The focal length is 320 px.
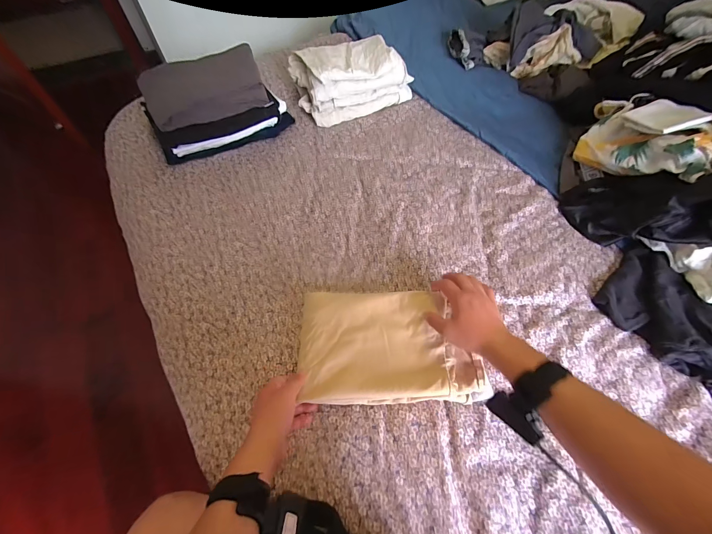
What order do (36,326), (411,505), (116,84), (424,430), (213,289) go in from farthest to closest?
(116,84), (36,326), (213,289), (424,430), (411,505)

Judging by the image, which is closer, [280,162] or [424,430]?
[424,430]

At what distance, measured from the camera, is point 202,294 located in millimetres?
573

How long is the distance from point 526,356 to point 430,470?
21.2 cm

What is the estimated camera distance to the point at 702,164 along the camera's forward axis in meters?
0.532

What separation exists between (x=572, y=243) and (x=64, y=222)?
181.3 cm

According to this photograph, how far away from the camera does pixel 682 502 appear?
0.248 meters

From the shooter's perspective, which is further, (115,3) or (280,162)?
(115,3)

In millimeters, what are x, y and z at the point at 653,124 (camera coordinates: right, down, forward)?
(530, -254, 565)

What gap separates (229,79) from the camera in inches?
27.96

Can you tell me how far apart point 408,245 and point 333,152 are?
31.2 centimetres

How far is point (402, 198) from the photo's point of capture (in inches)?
27.04

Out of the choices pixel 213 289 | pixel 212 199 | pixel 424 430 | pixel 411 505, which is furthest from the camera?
pixel 212 199

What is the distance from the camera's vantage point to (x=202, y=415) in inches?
19.47

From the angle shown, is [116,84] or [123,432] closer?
[123,432]

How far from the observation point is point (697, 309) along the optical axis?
0.531m

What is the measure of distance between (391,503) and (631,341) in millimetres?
475

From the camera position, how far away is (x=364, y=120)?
0.833 m

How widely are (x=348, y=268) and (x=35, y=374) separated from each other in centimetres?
116.9

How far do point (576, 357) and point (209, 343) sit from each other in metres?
0.606

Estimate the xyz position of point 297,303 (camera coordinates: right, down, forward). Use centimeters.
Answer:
(-10.4, 6.6, 57.0)

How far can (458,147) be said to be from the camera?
2.561 ft

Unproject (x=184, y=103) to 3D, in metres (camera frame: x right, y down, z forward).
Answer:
(-0.366, -0.348, 0.678)
